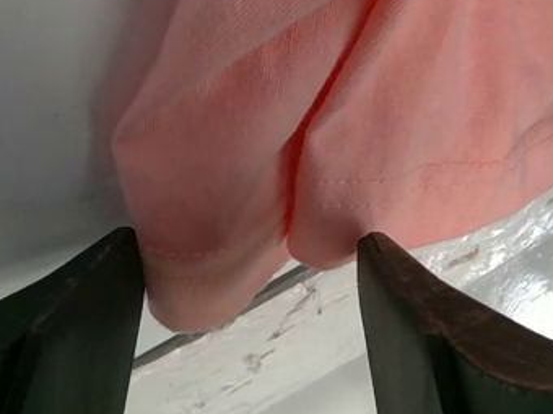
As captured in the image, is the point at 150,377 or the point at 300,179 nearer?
the point at 300,179

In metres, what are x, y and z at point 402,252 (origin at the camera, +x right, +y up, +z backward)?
(0.024, -0.009, -0.124)

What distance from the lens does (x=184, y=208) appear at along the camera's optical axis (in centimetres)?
13.6

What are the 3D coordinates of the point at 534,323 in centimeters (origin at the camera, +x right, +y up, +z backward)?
(17.7, -8.0, -43.9)

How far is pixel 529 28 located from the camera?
0.15 meters

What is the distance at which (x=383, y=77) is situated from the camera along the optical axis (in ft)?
0.44

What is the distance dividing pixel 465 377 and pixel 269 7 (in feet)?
0.21

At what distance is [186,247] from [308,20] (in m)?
0.06

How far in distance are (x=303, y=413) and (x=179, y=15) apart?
0.26 m

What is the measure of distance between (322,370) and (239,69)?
0.633ft

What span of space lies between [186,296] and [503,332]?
8.3cm

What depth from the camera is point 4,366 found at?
7.4cm

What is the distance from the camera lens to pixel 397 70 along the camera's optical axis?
133mm

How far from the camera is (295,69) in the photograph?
0.12 meters

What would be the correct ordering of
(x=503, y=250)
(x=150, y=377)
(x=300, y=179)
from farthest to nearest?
1. (x=503, y=250)
2. (x=150, y=377)
3. (x=300, y=179)

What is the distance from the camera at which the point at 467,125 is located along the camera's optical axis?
0.503ft

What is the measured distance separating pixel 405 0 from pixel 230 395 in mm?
177

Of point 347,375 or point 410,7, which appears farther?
point 347,375

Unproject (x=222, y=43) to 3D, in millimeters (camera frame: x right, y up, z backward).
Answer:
(-9, 28, -106)

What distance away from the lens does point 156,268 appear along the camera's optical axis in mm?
145

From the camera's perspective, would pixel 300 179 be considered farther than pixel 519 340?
Yes

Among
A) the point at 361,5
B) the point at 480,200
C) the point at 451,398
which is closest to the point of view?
the point at 451,398

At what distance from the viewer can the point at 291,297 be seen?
22.1 centimetres
